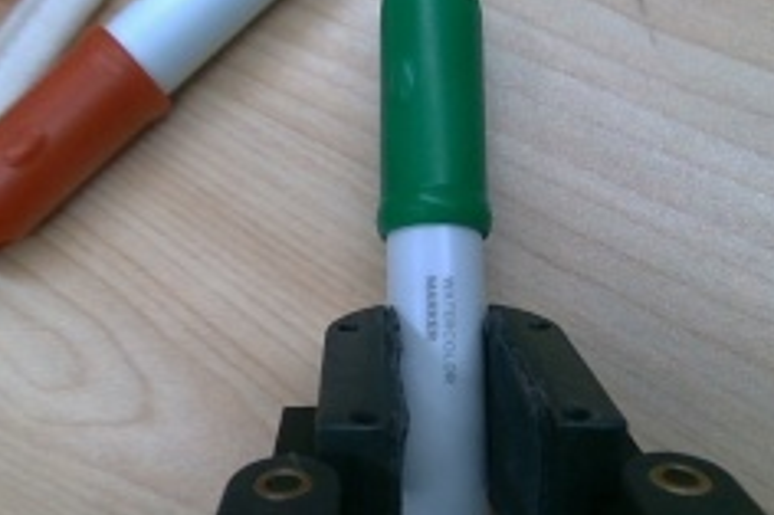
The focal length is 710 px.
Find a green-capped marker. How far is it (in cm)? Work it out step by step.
Location: (434, 103)
Edges: (381, 92), (482, 89)
Size in the image = √((482 − 381)² + (92 − 89)²) = 101 px
Real size ≈ 1.4 cm
Distance = focal length × real size / size in the image = 710 × 1.4 / 101 = 9.8 cm
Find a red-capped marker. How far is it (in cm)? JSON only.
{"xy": [57, 119], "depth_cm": 11.6}
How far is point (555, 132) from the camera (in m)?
0.119
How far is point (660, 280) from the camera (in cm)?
11.4
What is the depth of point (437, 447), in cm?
8.8
